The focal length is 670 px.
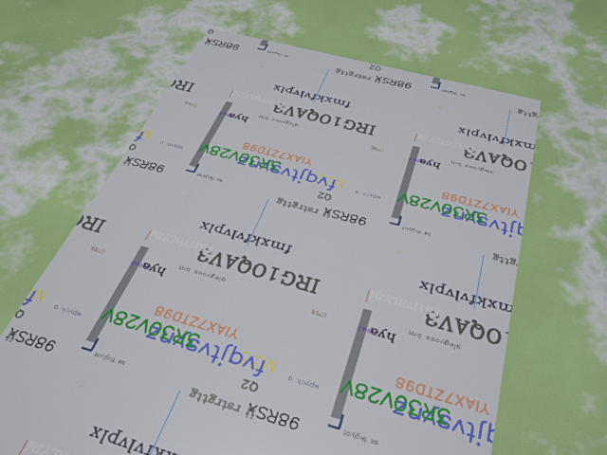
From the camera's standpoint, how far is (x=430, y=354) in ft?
0.948

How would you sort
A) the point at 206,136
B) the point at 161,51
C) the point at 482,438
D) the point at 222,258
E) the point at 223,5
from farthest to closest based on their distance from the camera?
1. the point at 223,5
2. the point at 161,51
3. the point at 206,136
4. the point at 222,258
5. the point at 482,438

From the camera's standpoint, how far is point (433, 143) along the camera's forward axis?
0.370 metres

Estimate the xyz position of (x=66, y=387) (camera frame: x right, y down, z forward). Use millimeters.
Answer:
(-97, 66, 275)

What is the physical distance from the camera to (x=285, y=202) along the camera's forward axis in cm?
34.0

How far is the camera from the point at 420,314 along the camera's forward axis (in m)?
0.301

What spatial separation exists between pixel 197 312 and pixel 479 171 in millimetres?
168

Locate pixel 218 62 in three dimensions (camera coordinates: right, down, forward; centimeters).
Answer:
(-5.2, -10.1, 40.8)

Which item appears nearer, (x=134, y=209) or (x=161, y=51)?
(x=134, y=209)

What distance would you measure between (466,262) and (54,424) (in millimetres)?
195

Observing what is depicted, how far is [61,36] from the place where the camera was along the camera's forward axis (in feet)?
1.377

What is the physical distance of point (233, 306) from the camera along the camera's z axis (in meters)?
0.301

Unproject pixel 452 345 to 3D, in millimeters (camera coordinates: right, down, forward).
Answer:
(65, 52, 292)

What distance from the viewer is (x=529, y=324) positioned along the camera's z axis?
30.0 cm

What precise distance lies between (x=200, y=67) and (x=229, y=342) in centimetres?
18.9

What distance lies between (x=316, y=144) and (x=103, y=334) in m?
0.152

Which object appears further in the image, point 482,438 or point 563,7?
point 563,7

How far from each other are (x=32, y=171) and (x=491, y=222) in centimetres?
23.8

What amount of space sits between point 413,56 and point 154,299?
0.743 ft

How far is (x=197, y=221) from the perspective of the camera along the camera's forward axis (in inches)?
13.02

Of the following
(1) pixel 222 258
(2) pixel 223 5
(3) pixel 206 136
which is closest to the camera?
(1) pixel 222 258

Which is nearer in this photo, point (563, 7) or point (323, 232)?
point (323, 232)

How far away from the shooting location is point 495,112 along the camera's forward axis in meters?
0.387
